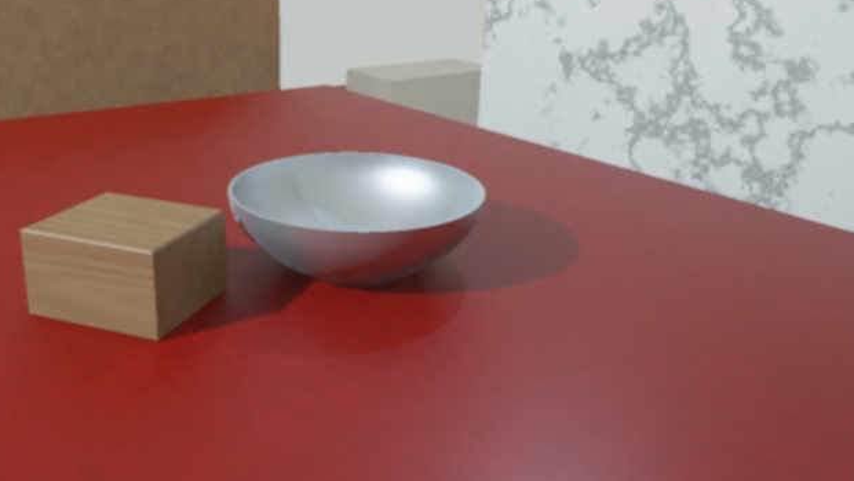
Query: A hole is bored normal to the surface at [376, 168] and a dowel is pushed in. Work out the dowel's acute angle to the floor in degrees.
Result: 17
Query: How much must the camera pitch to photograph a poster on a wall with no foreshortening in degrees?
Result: 21
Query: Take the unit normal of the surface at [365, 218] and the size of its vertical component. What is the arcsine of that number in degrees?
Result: 54
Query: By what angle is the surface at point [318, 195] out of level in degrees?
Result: 50
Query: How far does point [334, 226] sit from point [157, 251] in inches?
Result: 5.3
